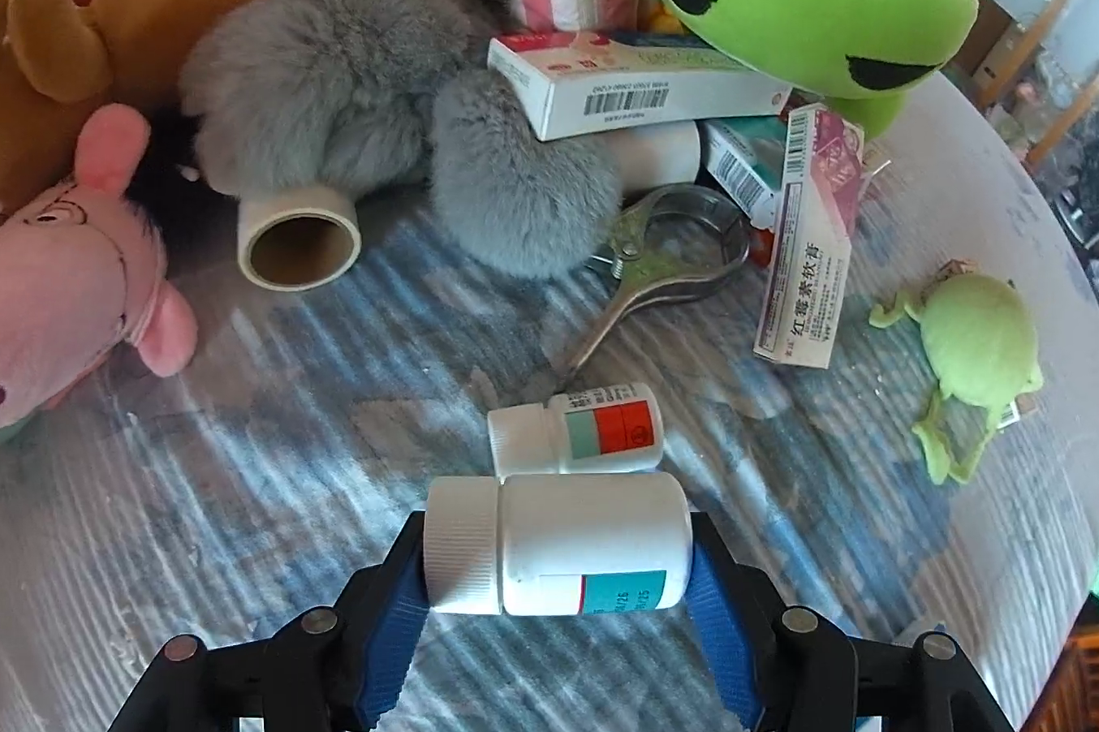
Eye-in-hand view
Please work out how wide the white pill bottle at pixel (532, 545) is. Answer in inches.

About 1.2 in.

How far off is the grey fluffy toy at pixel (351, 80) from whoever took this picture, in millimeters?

About 118 mm.

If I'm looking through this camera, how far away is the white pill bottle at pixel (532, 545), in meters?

About 0.098 m.

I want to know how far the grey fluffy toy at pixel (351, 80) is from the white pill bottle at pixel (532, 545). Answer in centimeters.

About 13.7 cm.

